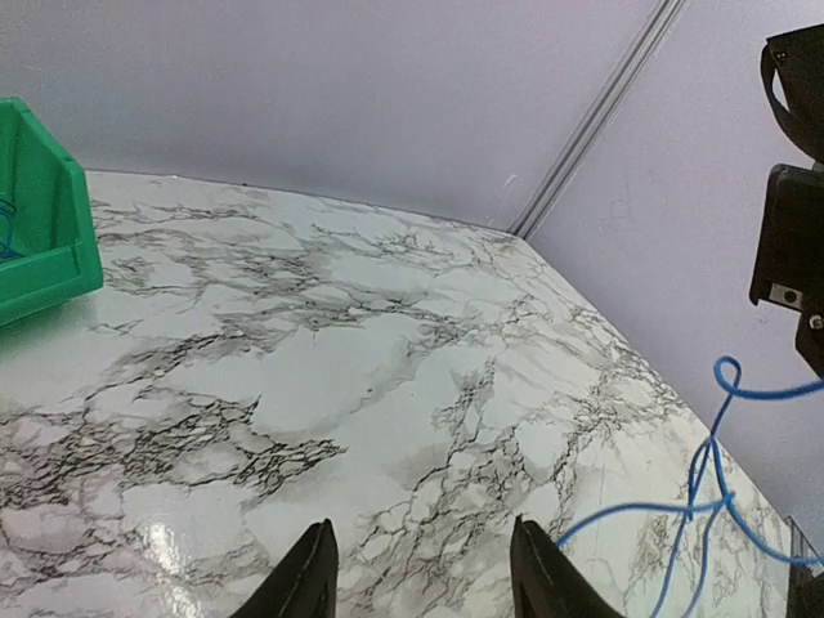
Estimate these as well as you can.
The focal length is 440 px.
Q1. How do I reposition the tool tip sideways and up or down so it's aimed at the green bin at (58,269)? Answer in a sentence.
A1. Slide 0.192 m left and 0.038 m up.

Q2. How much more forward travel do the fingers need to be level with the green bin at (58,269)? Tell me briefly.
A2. 0.106 m from the fingertips.

